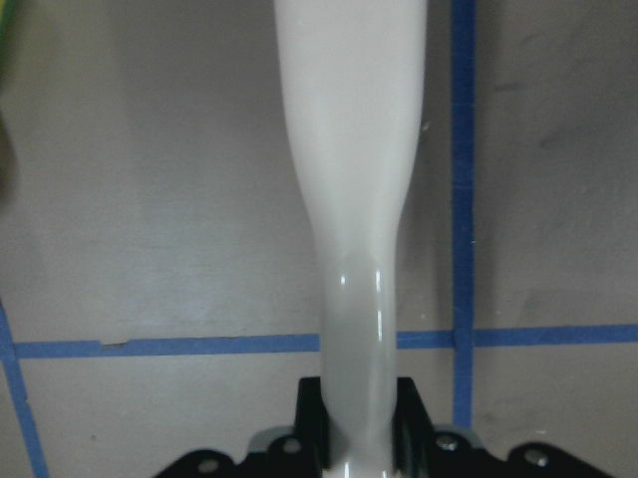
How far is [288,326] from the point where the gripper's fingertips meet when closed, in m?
0.083

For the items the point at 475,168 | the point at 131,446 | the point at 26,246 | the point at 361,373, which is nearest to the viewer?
the point at 361,373

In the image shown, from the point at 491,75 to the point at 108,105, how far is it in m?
0.173

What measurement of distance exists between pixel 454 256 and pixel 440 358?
0.055 metres

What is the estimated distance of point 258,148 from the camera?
0.214 metres

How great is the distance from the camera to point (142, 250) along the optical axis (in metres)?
0.231

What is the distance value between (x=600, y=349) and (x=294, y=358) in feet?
0.505

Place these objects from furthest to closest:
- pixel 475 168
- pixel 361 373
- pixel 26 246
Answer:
1. pixel 26 246
2. pixel 475 168
3. pixel 361 373

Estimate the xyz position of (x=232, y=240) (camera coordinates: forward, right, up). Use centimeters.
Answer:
(22.6, -4.3, 0.0)

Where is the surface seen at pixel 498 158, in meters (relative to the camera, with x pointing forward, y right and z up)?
(0.209, 0.081, 0.037)

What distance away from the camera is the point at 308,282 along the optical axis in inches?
9.05

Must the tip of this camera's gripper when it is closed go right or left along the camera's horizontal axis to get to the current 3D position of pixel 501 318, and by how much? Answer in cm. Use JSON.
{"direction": "right", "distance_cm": 7.8}

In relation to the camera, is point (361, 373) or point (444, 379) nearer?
point (361, 373)

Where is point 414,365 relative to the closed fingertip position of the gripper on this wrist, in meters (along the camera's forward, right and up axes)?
(0.078, 0.036, -0.007)

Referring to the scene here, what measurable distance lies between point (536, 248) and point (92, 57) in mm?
223

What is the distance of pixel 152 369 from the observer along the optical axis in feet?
0.816

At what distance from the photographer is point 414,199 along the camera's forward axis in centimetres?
21.6

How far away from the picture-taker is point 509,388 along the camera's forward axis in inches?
9.41

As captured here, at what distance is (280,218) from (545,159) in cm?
12.4

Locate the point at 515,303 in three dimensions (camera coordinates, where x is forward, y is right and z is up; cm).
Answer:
(22.6, 9.6, -3.1)

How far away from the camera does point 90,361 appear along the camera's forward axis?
0.820 ft

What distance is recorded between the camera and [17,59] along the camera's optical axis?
21.0 cm

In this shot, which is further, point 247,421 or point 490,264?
point 247,421

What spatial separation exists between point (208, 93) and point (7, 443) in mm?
235

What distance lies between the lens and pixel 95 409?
0.258 metres

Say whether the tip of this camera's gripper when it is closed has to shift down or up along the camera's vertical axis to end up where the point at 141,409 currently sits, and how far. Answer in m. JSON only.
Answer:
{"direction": "down", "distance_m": 0.036}

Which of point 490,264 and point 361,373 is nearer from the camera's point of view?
point 361,373
